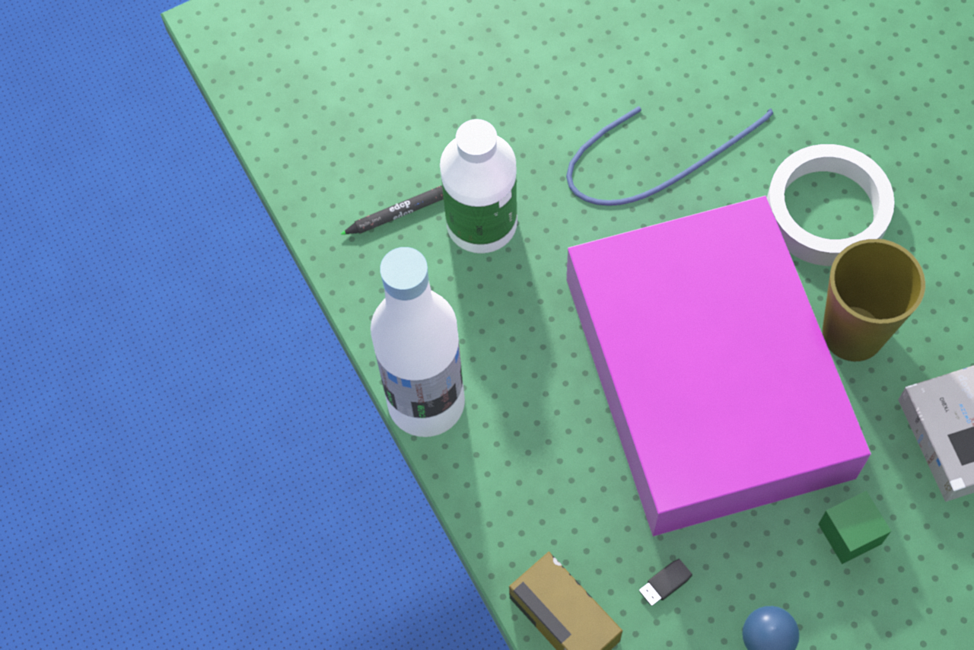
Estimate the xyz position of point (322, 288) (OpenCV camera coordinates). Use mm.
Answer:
(-132, -30, 1247)

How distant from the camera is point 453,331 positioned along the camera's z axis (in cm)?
107.2

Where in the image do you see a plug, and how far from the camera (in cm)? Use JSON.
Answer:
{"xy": [666, 581], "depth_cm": 113.4}

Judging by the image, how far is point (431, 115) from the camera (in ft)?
4.300

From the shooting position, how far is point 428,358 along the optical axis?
106.3 cm

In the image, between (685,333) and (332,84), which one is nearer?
(685,333)

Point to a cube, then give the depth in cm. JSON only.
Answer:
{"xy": [854, 527], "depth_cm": 111.9}

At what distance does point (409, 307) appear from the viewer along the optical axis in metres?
1.014

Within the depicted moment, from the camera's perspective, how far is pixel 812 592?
1.135 meters

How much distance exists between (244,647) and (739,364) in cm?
96.4

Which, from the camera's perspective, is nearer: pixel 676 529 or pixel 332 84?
pixel 676 529

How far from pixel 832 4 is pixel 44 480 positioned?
118.2 cm

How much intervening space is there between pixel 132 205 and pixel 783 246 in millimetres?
1210

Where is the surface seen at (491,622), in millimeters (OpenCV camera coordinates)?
(5, 365, 1903)

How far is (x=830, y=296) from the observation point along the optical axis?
3.749 ft

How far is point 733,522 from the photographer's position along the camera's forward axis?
1.158 m

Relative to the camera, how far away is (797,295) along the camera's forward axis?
1169 millimetres

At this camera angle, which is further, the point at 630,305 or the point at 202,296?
the point at 202,296

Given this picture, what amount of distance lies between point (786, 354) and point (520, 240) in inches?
9.49
